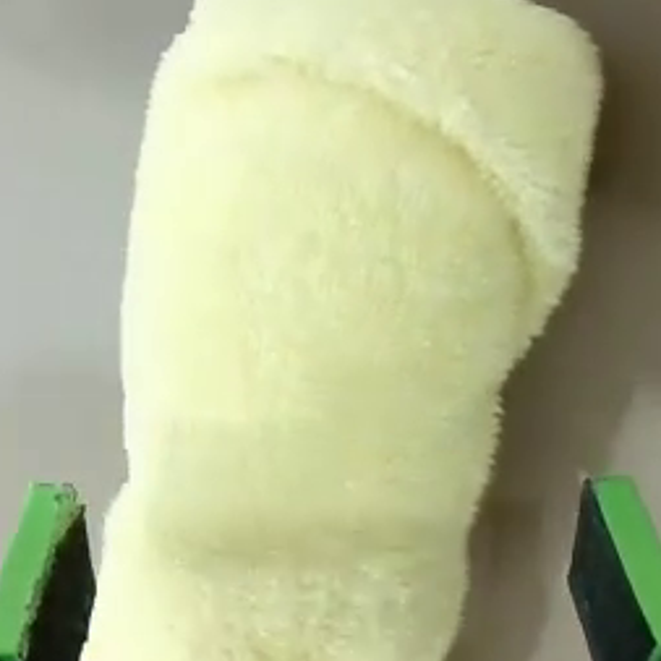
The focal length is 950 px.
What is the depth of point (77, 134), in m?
0.28
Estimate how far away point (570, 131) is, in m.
0.15
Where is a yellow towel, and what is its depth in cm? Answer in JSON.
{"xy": [338, 398], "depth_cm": 14.9}
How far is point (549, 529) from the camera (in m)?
0.19
